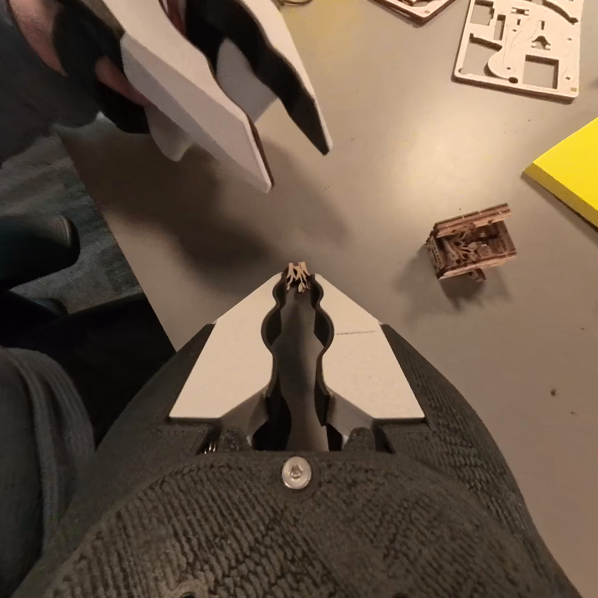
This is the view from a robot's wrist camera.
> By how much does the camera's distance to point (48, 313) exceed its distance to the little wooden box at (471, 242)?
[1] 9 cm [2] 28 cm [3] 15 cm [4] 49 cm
2
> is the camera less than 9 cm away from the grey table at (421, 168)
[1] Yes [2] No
2
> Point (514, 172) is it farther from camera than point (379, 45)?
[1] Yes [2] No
2
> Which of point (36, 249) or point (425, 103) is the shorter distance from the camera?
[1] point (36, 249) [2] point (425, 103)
2
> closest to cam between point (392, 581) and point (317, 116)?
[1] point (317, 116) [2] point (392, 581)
2
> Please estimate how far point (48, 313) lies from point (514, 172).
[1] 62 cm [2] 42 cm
1
